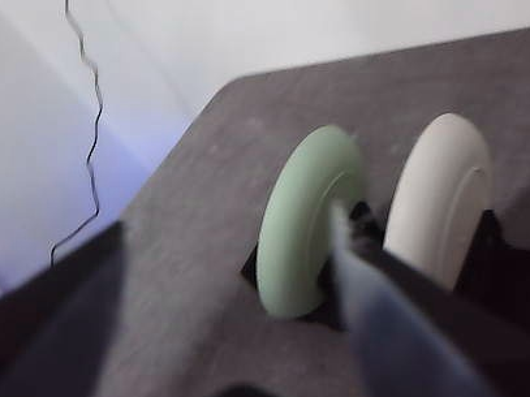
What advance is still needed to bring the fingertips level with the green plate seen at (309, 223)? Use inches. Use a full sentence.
The approach depth from the fingertips to the green plate seen at (309, 223) is about 13.3 in.

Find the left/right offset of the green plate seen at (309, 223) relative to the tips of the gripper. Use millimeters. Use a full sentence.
The lateral move that lines the hand up with the green plate seen at (309, 223) is 67 mm right.

